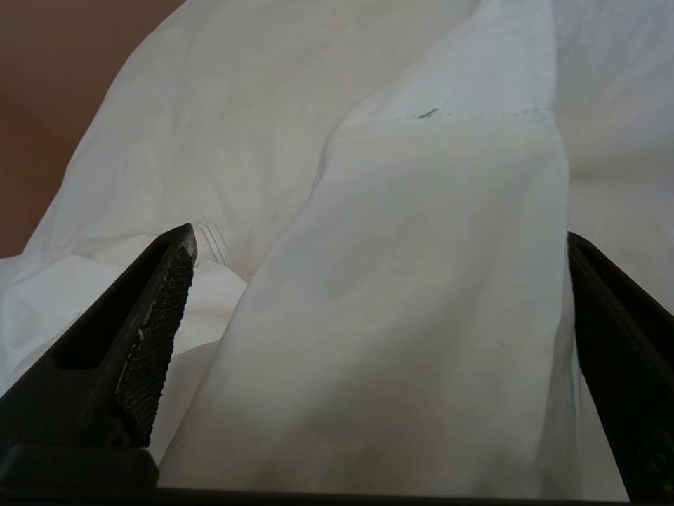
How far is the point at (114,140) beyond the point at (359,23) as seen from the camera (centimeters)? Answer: 24.9cm
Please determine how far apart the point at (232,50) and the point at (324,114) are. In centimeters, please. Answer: 40.3cm
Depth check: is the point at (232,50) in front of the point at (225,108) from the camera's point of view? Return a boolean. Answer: false
